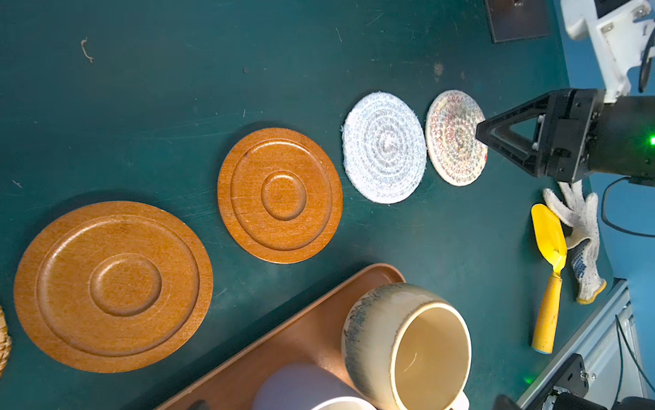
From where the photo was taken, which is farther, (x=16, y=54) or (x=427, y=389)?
(x=427, y=389)

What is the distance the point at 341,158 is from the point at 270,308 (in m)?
0.145

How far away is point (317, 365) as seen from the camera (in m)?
0.276

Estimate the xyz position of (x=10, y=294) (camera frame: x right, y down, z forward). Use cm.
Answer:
(-19.4, 5.2, 20.0)

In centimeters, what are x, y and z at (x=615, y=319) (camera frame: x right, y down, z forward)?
(53.0, 19.7, 50.1)

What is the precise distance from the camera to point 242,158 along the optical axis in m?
0.250

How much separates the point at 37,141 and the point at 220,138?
0.108m

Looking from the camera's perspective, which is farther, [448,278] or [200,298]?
[448,278]

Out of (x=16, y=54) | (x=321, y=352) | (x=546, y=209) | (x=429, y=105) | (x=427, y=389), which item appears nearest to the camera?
(x=16, y=54)

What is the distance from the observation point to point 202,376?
0.234 meters

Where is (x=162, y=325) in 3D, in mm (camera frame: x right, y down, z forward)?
(-118, 81, 224)

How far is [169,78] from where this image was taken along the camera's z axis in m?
0.239

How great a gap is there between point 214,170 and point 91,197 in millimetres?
79

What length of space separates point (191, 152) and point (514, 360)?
0.459m

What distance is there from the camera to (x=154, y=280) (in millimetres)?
225

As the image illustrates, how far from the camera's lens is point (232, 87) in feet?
0.844

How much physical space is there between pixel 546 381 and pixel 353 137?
45.1 cm

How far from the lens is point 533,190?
419 millimetres

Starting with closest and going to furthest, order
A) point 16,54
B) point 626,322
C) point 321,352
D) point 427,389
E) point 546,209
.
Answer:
point 16,54
point 427,389
point 321,352
point 546,209
point 626,322

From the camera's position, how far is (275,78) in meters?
0.272

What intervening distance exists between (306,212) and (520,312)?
1.134ft

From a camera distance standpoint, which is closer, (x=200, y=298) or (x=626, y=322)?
(x=200, y=298)

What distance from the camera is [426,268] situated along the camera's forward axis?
33.3 centimetres
